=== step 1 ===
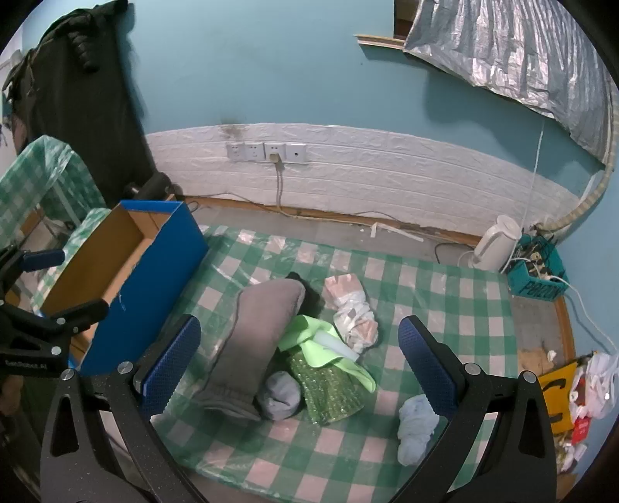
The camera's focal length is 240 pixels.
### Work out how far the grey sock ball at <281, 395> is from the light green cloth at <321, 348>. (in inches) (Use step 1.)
Roughly 3.2 inches.

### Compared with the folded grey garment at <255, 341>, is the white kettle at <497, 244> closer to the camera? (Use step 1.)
Nope.

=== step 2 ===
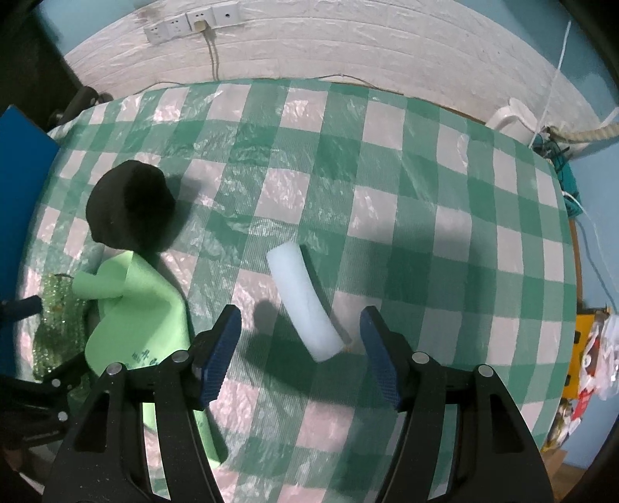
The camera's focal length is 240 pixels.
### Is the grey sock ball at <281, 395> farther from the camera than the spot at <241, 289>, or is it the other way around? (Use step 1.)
The spot at <241, 289>.

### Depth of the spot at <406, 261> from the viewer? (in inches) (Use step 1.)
Roughly 14.9 inches.

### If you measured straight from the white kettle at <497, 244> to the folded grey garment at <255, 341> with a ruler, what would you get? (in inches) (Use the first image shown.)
Roughly 32.6 inches.

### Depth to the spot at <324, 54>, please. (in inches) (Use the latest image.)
Roughly 20.1 inches.

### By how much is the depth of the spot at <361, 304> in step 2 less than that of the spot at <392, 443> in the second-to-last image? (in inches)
3.1 inches.

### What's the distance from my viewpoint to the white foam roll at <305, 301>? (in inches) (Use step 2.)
Roughly 5.4 inches.

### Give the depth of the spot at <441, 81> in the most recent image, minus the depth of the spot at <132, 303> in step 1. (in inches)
8.7 inches.

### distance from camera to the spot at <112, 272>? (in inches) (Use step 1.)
Roughly 16.0 inches.

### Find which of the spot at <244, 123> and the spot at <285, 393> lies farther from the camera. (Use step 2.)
The spot at <244, 123>.

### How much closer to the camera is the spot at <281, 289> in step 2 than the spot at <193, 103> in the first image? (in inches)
24.2 inches.

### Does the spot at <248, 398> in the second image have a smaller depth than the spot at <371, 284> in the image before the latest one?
Yep.

